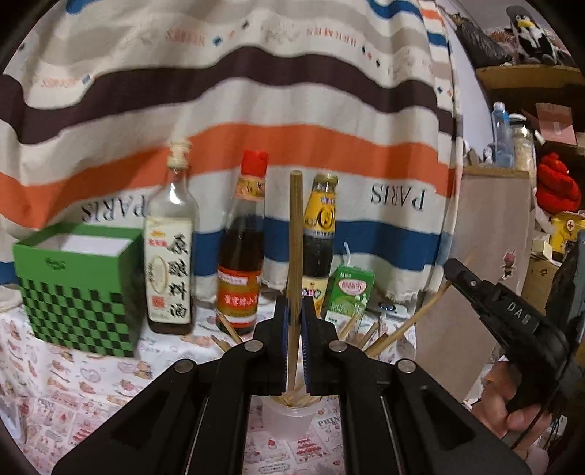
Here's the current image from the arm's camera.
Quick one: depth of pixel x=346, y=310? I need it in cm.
37 centimetres.
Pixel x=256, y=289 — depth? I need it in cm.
30 centimetres.
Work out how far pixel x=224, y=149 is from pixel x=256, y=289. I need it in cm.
19 centimetres.
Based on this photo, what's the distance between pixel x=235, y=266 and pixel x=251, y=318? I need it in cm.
8 centimetres.
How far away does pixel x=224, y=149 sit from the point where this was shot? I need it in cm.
26 centimetres.
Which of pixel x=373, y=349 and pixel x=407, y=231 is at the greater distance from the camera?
Pixel x=407, y=231.
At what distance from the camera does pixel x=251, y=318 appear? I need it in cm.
31 centimetres.
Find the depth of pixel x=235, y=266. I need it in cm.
28 centimetres.
